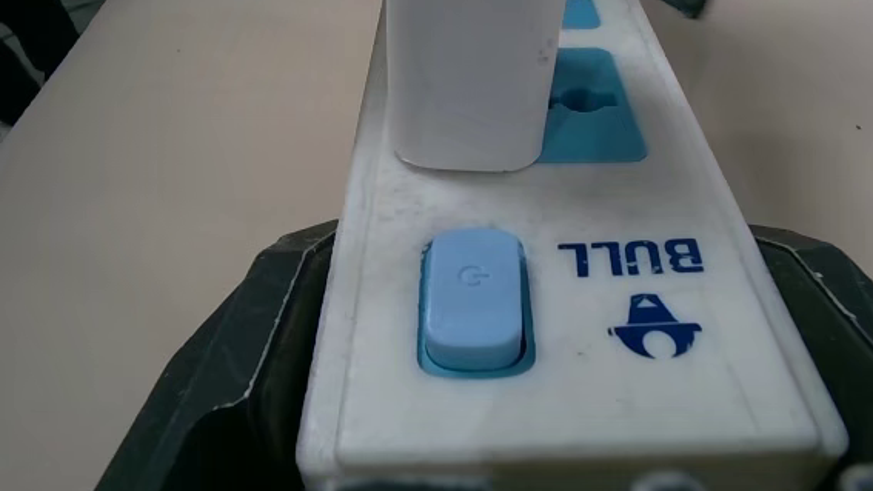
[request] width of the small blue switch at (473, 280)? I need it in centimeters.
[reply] 1.1 centimeters.
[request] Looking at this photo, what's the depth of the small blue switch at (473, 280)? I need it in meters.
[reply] 0.067 meters.
